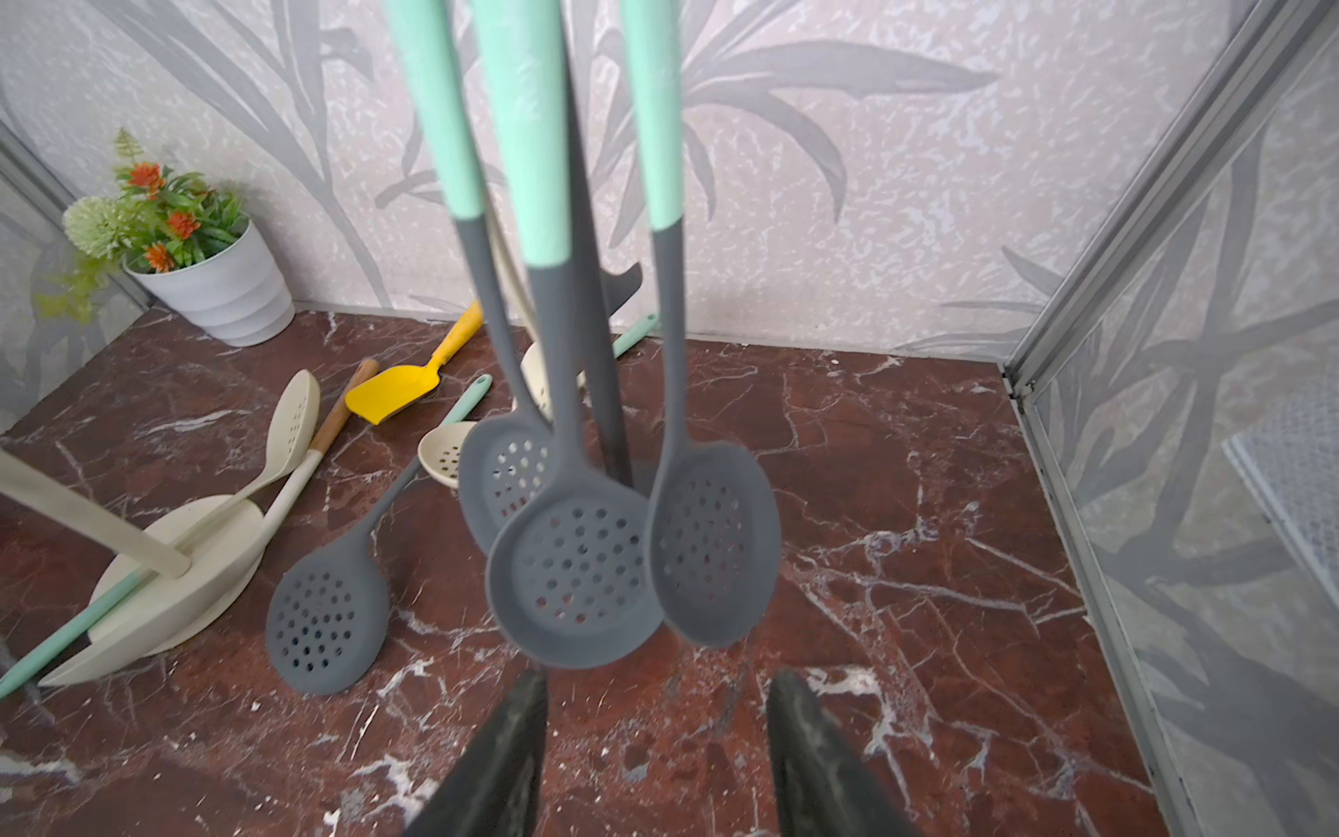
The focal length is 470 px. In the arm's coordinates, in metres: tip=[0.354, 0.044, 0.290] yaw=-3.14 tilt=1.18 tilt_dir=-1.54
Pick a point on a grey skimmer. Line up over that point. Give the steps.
Grey skimmer: pixel (713, 543)
Where the gripper would land: (681, 807)
Error right in the image ≈ 0.023 m
Error up in the image ≈ 0.098 m
Image right, in the arm's axes = (cos(yaw), sin(yaw)) = (cos(-3.14), sin(-3.14)) = (-1.000, -0.002)
Image up, in the arm's axes = (-sin(yaw), cos(yaw)) = (0.002, -1.000)
Move = error right × image right + error up × image up = 0.023 × (-1.000, -0.002) + 0.098 × (0.002, -1.000) = (-0.023, -0.098) m
Target = tip + move = (0.354, 0.044) + (-0.023, -0.098) = (0.331, -0.054) m
Length of the move = √((-0.023)² + (-0.098)²) = 0.101 m
Already lined up (within 0.02 m)? 0.101 ≥ 0.02, so no
